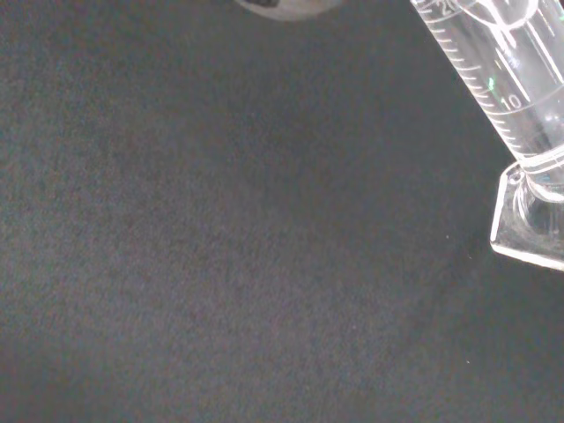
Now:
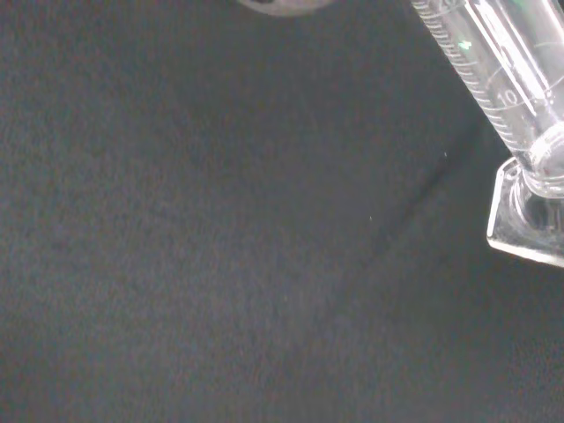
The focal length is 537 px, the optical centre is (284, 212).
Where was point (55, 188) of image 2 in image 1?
[110, 214]
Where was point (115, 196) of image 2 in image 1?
[170, 221]
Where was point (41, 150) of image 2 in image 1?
[96, 175]
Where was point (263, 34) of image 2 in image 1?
[320, 43]
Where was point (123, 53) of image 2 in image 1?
[175, 72]
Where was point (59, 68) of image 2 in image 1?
[111, 91]
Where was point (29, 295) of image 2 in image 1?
[86, 326]
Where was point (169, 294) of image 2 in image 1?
[228, 324]
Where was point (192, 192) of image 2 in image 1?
[249, 214]
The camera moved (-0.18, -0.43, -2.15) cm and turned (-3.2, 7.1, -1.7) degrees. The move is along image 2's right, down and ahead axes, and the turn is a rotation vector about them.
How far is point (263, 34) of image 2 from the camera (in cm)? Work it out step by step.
Same point in image 1: (320, 43)
Lens distortion: small
Without the rotation = (320, 43) rotated by (3.2, -7.1, 1.7) degrees = (259, 10)
Parallax in y = 10 − 34 = -24 px
Pixels from centre = 10 − 212 = -202 px
Depth = (focal length × move down − pixels from centre × move ahead) / parallax = (537 × (-0.43) − (-202) × (-2.15)) / (-24) = (-230.91 − 434.3) / (-24) = -665.21 / (-24) = 27.7 cm
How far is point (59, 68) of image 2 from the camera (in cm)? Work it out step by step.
Same point in image 1: (111, 91)
Lens distortion: small
Without the rotation = (111, 91) rotated by (3.2, -7.1, 1.7) degrees = (35, 46)
Parallax in x = 35 − 59 = -24 px
Pixels from centre = 35 − 284 = -249 px
Depth = (focal length × move right − pixels from centre × move ahead) / parallax = (537 × (-0.18) − (-249) × (-2.15)) / (-24) = (-96.66 − 535.35) / (-24) = -632.01 / (-24) = 26.3 cm
